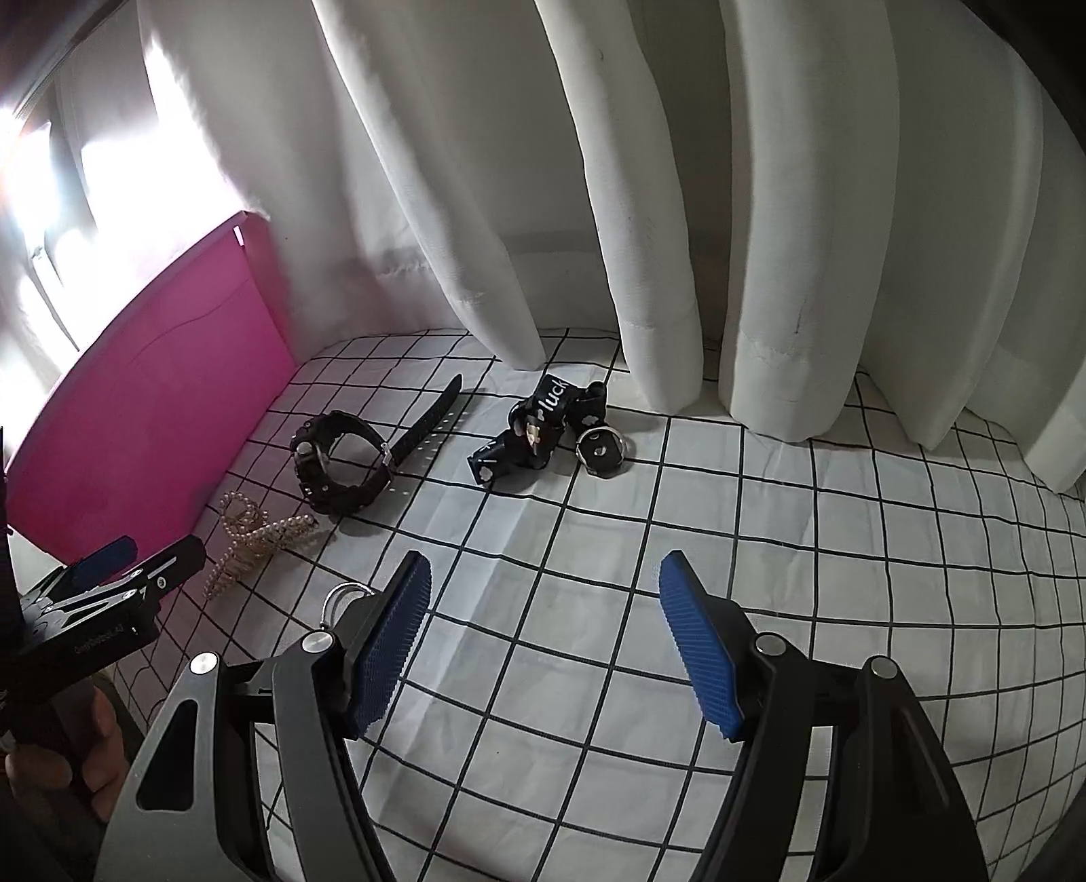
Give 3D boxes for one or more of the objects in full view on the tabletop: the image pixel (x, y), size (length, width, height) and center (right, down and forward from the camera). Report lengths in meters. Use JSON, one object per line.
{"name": "black lanyard keychain", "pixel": [538, 422], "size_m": [0.086, 0.053, 0.030], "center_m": [0.002, -0.005, 0.245]}

